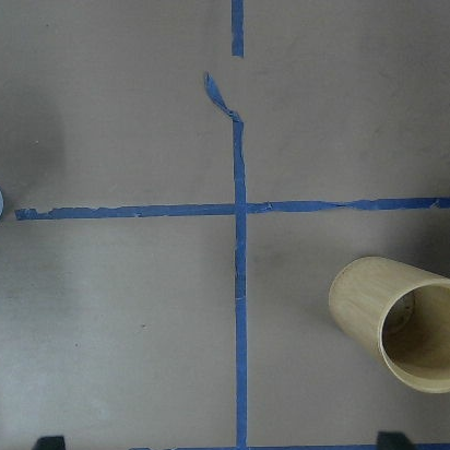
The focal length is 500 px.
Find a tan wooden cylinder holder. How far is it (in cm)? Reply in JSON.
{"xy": [412, 323], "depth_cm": 46.3}
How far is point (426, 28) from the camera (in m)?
0.442
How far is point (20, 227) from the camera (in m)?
0.474
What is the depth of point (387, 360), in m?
0.360
